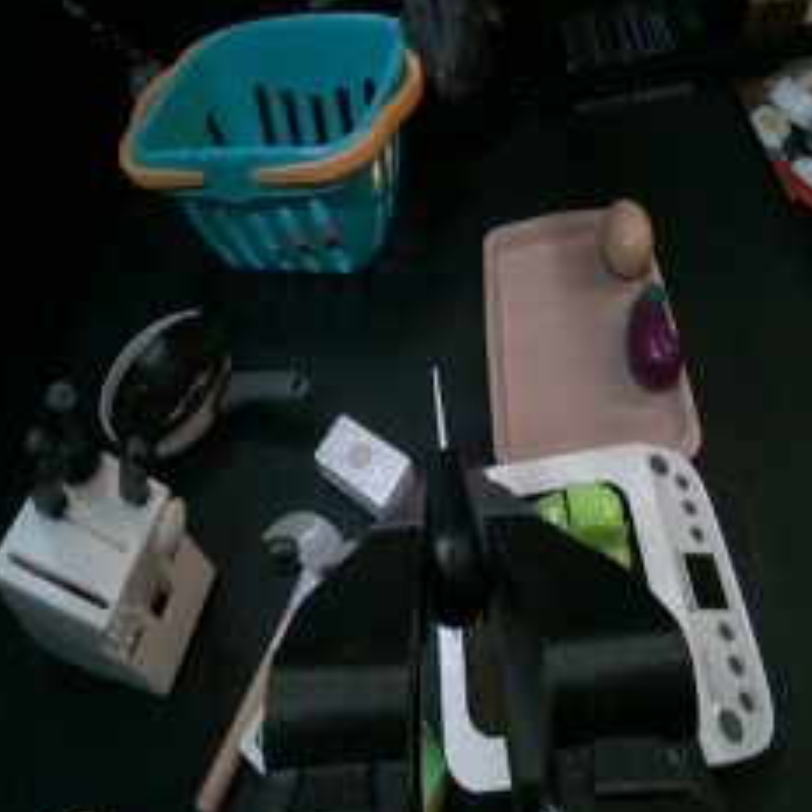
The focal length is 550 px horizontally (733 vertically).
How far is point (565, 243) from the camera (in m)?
0.511
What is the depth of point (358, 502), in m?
0.414
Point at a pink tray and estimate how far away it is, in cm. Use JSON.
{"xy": [540, 386], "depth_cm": 43.9}
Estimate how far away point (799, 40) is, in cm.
57.9
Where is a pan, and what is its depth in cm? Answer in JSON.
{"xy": [176, 379], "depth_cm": 44.9}
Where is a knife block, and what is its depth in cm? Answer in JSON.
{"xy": [85, 561], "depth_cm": 29.0}
